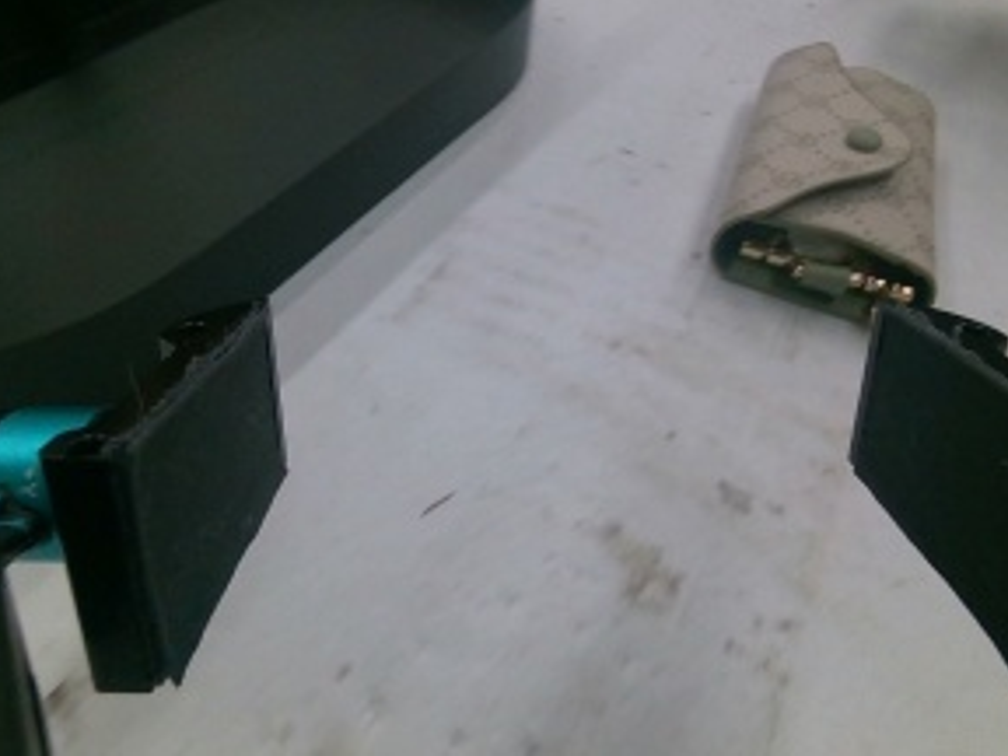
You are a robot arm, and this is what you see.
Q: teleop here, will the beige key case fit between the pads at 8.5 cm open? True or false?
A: True.
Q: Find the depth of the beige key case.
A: Around 21.3 cm.
